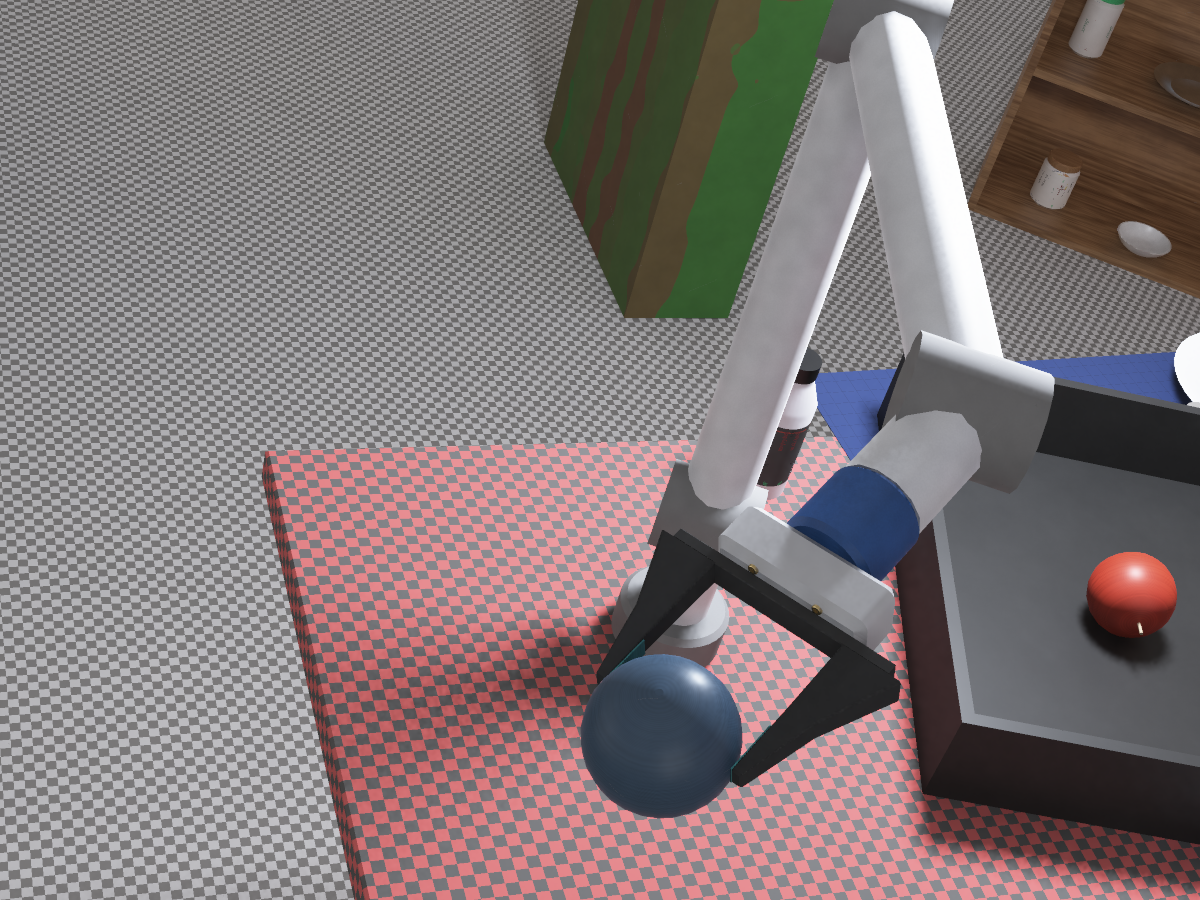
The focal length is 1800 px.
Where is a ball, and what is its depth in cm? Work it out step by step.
Location: (661, 736)
Opposite edges: (662, 654), (662, 817)
Span in the image = 817 - 654 = 163 px
Actual span ≈ 6.5 cm
Distance = focal length · actual span / span in the image = 1800 · 6.5 / 163 = 71.8 cm
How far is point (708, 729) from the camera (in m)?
0.716
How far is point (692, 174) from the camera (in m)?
2.670
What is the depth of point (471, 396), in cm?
260.7
